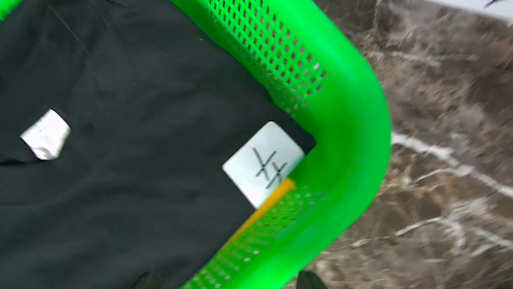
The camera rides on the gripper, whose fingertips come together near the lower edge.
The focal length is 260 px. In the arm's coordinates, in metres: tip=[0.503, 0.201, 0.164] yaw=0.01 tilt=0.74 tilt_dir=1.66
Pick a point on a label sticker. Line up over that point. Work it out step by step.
Label sticker: at (262, 163)
Going straight down, the gripper lands at: (233, 250)
Error right in the picture: about 0.020 m
Error up in the picture: about 0.051 m
Picture right, in the arm's axes = (cos(yaw), sin(yaw)) = (cos(0.01), sin(0.01)) = (1.000, 0.010)
Picture up, in the arm's axes = (-sin(yaw), cos(yaw)) = (-0.010, 1.000)
Move = error right * picture right + error up * picture up = 0.020 * (1.000, 0.010) + 0.051 * (-0.010, 1.000) = (0.019, 0.051) m
Goal = tip + move = (0.503, 0.201) + (0.019, 0.051) = (0.522, 0.252) m
Length of the move = sqrt(0.019^2 + 0.051^2) = 0.054 m
Already lined up (within 0.02 m)? 0.054 >= 0.02, so no
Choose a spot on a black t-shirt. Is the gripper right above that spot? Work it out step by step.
Black t-shirt: at (97, 194)
Going straight down, the gripper lands at: (233, 250)
Error right in the picture: about -0.098 m
Error up in the picture: about 0.031 m
Picture right, in the arm's axes = (cos(yaw), sin(yaw)) = (cos(0.01), sin(0.01)) = (1.000, 0.010)
Picture up, in the arm's axes = (-sin(yaw), cos(yaw)) = (-0.010, 1.000)
Move = error right * picture right + error up * picture up = -0.098 * (1.000, 0.010) + 0.031 * (-0.010, 1.000) = (-0.098, 0.030) m
Goal = tip + move = (0.503, 0.201) + (-0.098, 0.030) = (0.405, 0.231) m
Length of the move = sqrt((-0.098)^2 + 0.030^2) = 0.102 m
Lined up (within 0.02 m)? 0.102 >= 0.02, so no
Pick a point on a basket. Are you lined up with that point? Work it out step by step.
Basket: at (360, 95)
Going straight down, the gripper lands at: (233, 250)
Error right in the picture: about 0.076 m
Error up in the picture: about 0.084 m
Picture right, in the arm's axes = (cos(yaw), sin(yaw)) = (cos(0.01), sin(0.01)) = (1.000, 0.010)
Picture up, in the arm's axes = (-sin(yaw), cos(yaw)) = (-0.010, 1.000)
Move = error right * picture right + error up * picture up = 0.076 * (1.000, 0.010) + 0.084 * (-0.010, 1.000) = (0.075, 0.085) m
Goal = tip + move = (0.503, 0.201) + (0.075, 0.085) = (0.578, 0.286) m
Length of the move = sqrt(0.075^2 + 0.085^2) = 0.113 m
Lined up (within 0.02 m)? 0.113 >= 0.02, so no
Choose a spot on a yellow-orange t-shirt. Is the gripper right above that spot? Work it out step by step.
Yellow-orange t-shirt: at (262, 208)
Going straight down, the gripper lands at: (233, 250)
Error right in the picture: about 0.019 m
Error up in the picture: about 0.024 m
Picture right, in the arm's axes = (cos(yaw), sin(yaw)) = (cos(0.01), sin(0.01)) = (1.000, 0.010)
Picture up, in the arm's axes = (-sin(yaw), cos(yaw)) = (-0.010, 1.000)
Move = error right * picture right + error up * picture up = 0.019 * (1.000, 0.010) + 0.024 * (-0.010, 1.000) = (0.019, 0.024) m
Goal = tip + move = (0.503, 0.201) + (0.019, 0.024) = (0.522, 0.225) m
Length of the move = sqrt(0.019^2 + 0.024^2) = 0.031 m
Lined up (within 0.02 m)? 0.031 >= 0.02, so no
